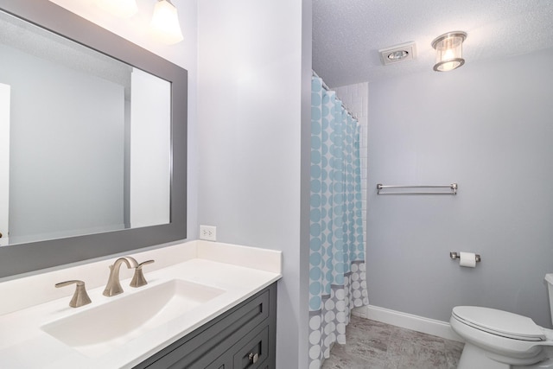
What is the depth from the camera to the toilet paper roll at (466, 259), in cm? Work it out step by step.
Opposite edges: (459, 261), (476, 261)
Actual size parallel to the image plane ~ 13.7 cm
Size in the image = 476 - 459 = 17 px
Focal length ~ 240 px
Depth = focal length * actual size / size in the image = 240 * 13.7 / 17 = 193.4 cm
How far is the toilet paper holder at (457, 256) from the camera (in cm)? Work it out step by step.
Opposite edges: (449, 255), (481, 258)
Actual size parallel to the image plane ~ 26.0 cm
Size in the image = sqrt((481 - 449)**2 + (258 - 255)**2) = 32 px
Depth = focal length * actual size / size in the image = 240 * 26.0 / 32 = 195.0 cm
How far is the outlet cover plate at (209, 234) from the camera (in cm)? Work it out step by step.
Opposite edges: (199, 233), (216, 233)
Actual size parallel to the image plane ~ 10.1 cm
Size in the image = 216 - 199 = 17 px
Depth = focal length * actual size / size in the image = 240 * 10.1 / 17 = 142.6 cm
